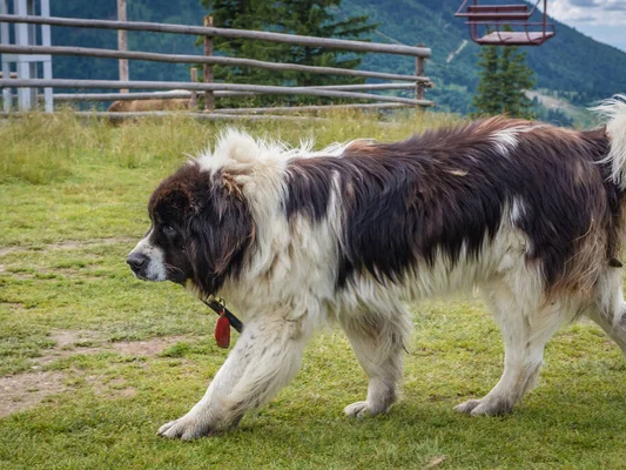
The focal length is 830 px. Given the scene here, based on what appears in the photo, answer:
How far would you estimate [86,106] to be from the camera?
21.8 meters

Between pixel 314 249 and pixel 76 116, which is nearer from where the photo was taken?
pixel 314 249

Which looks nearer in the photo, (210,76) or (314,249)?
(314,249)

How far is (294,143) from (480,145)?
862 cm

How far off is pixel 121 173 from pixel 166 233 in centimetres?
758

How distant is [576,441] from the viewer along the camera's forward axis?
13.5ft

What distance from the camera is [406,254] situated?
4236 millimetres

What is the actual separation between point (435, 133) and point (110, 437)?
7.72 feet

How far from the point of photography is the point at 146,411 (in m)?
4.51

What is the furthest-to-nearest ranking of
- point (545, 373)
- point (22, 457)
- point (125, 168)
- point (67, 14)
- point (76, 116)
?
point (67, 14)
point (76, 116)
point (125, 168)
point (545, 373)
point (22, 457)

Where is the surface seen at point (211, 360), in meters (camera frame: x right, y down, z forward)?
(-0.66, 0.81, 5.41)

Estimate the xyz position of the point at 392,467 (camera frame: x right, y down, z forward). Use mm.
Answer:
(369, 1071, 3840)

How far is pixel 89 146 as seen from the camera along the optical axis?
1283 cm

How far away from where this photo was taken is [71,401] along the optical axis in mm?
4651

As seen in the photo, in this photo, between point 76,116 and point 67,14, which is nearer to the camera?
point 76,116

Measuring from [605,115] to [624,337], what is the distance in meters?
1.23

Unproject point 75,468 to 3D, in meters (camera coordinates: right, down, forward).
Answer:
(-1.08, 1.06, 3.81)

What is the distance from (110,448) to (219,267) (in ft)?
3.36

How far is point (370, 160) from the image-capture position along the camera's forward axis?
4.42 metres

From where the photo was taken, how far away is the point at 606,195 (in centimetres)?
431

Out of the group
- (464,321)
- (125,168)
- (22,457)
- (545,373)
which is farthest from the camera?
(125,168)

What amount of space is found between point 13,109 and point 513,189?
11262 mm

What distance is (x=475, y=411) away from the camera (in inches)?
177
